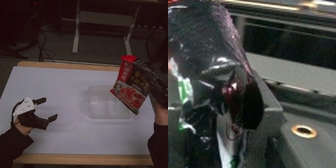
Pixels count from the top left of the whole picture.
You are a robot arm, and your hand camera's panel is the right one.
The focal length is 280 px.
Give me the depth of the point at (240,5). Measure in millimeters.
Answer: 1136 millimeters.
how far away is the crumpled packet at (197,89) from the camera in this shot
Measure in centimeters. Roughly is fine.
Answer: 8 centimeters.
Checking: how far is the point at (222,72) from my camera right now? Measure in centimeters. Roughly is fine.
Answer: 8 centimeters.
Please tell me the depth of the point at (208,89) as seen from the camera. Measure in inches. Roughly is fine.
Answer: 3 inches.
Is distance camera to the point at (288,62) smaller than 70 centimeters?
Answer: No.
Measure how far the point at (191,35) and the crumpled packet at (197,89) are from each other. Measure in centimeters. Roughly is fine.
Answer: 2 centimeters.
